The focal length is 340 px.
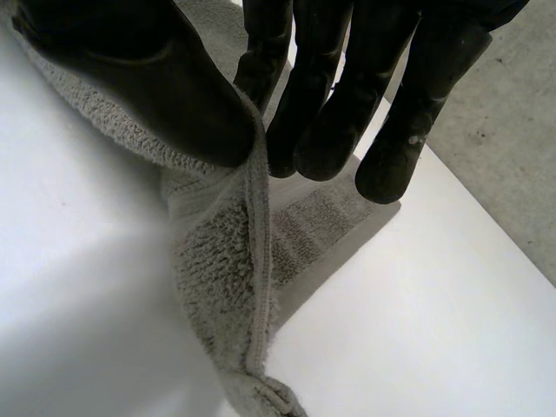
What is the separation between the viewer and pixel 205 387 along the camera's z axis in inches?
6.84

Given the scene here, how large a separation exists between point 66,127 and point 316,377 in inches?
8.96

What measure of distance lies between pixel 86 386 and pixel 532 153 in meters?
0.65

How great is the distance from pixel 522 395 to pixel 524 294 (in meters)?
0.19

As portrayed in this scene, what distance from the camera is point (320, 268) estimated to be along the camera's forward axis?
10.78 inches

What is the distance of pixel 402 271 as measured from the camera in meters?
0.34

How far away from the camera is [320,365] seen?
8.70 inches

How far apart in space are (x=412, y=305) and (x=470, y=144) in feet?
1.34

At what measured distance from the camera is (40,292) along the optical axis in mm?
160

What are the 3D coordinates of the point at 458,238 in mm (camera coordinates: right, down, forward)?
(249, 45, 462)

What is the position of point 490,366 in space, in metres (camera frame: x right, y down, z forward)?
(0.207, 0.155, 0.326)

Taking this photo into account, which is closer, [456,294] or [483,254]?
[456,294]

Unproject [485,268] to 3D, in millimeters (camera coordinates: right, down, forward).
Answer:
(281, 83, 453)

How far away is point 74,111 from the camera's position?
23.2 centimetres

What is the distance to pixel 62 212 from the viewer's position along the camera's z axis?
18.8 centimetres

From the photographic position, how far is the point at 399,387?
246mm

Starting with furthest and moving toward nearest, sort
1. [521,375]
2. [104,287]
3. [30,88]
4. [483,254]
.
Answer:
[483,254]
[521,375]
[30,88]
[104,287]

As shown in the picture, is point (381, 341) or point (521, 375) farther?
point (521, 375)

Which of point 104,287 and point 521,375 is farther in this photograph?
point 521,375

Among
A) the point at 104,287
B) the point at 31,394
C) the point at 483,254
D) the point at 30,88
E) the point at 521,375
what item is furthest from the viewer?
the point at 483,254

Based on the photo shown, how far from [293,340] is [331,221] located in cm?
12.4

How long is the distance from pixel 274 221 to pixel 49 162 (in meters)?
0.16

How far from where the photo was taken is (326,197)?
1.089 feet
